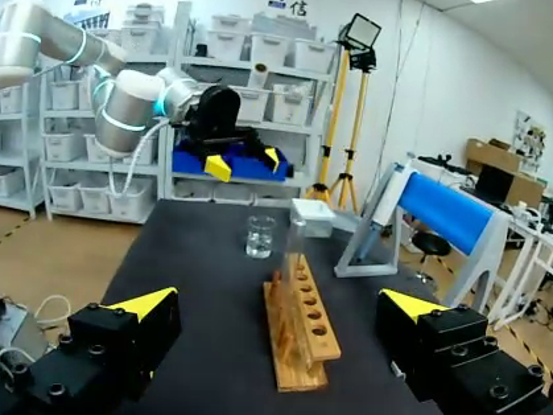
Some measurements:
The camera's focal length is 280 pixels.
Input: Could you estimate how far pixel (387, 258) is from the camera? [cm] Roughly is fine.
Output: Pixel (387, 258) appears at a camera distance of 71 centimeters.
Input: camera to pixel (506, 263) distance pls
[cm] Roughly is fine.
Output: The distance between the lens and pixel (506, 263) is 233 centimeters.
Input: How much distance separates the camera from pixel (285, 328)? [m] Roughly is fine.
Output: Pixel (285, 328) has a depth from the camera of 0.39 meters.
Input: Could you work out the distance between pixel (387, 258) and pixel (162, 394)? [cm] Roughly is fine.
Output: Measured point to point, pixel (387, 258) and pixel (162, 394) are 63 centimeters apart.
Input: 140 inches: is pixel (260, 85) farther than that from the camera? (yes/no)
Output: No
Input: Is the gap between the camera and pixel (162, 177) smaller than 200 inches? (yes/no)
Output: Yes
